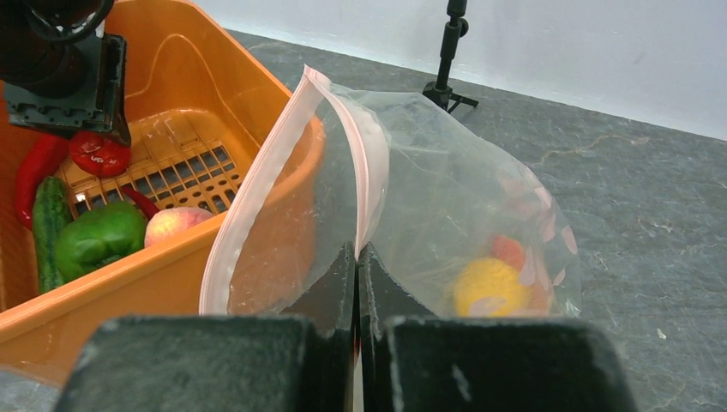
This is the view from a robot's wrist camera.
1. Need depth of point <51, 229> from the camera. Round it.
34 centimetres
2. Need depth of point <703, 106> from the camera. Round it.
55 centimetres
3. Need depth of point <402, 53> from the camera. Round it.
68 centimetres
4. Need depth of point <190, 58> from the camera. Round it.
47 centimetres
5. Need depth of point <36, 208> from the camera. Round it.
36 centimetres
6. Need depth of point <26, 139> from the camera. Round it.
43 centimetres
